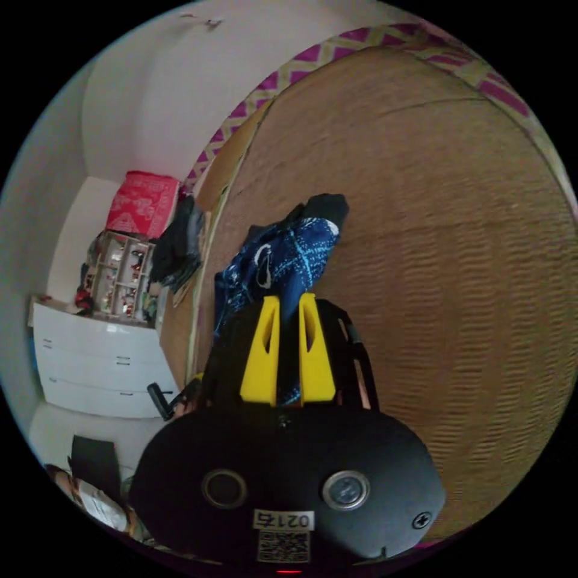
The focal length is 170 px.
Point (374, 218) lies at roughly 210 millimeters from the camera.
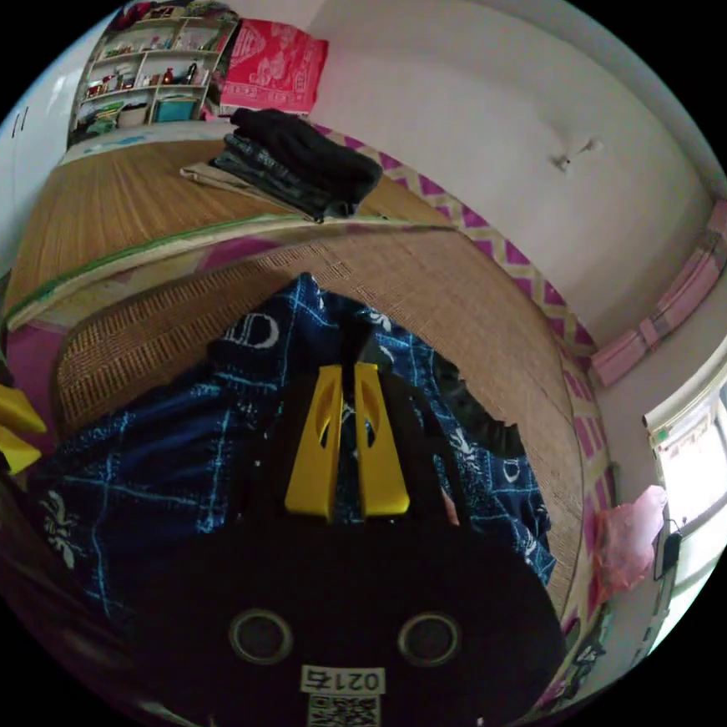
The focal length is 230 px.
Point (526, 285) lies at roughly 1878 millimeters from the camera.
